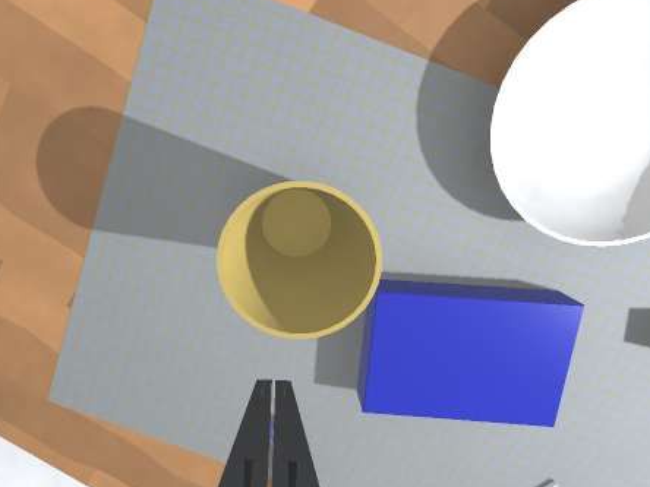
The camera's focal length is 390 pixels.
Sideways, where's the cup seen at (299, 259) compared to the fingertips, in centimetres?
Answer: 1.4 cm right or so.
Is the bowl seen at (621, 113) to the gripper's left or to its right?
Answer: Looks like right.
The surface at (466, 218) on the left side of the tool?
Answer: No.
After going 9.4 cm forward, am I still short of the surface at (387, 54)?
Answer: Yes.
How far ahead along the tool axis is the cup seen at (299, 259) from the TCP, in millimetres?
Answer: 192 mm.
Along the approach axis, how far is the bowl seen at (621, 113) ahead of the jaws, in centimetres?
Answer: That'd be 21.3 cm.
